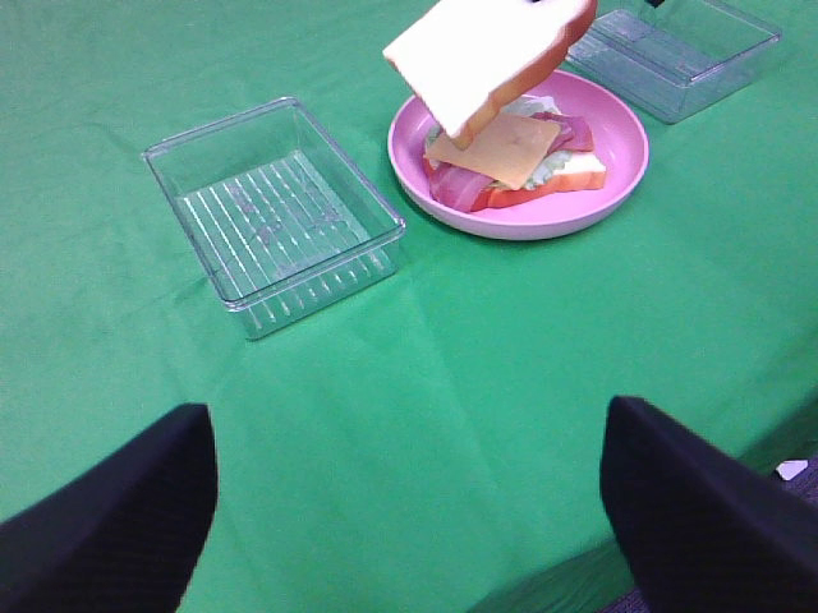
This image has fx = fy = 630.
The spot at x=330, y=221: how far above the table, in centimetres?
0.0 cm.
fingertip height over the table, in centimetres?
24.4 cm.
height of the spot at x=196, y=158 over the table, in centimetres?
2.9 cm.
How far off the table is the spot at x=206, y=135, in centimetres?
4.6 cm.
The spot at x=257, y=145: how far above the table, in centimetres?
2.0 cm.
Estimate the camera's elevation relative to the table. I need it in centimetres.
35.7 cm.
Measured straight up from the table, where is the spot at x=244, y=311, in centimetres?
3.4 cm.
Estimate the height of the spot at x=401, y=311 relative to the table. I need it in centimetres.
0.0 cm.
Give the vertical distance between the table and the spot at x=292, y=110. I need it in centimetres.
4.3 cm.
